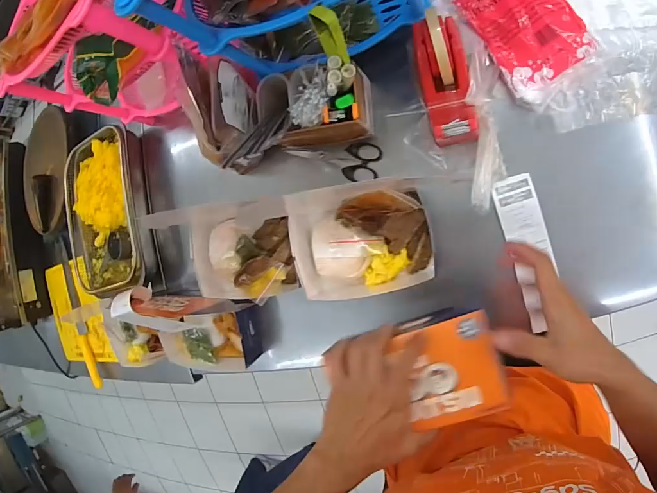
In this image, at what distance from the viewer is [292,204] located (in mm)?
530

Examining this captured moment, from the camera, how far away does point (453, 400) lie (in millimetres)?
352

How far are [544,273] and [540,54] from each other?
0.938 feet

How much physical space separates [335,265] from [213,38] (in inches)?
12.61

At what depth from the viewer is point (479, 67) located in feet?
1.402

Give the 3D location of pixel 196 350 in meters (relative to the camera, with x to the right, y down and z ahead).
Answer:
(-0.237, 0.178, 0.643)

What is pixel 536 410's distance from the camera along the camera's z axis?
41.4 cm

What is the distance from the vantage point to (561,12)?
14.60 inches

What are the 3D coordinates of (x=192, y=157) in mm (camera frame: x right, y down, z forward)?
(-257, -155, 684)

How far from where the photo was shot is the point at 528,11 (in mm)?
391

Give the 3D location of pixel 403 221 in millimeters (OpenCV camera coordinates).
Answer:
(97, -33, 504)

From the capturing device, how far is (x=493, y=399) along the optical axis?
1.114ft

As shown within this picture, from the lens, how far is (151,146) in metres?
0.718

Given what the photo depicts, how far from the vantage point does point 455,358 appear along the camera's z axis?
0.349 meters

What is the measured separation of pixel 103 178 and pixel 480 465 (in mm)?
763

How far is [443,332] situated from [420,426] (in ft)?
0.331
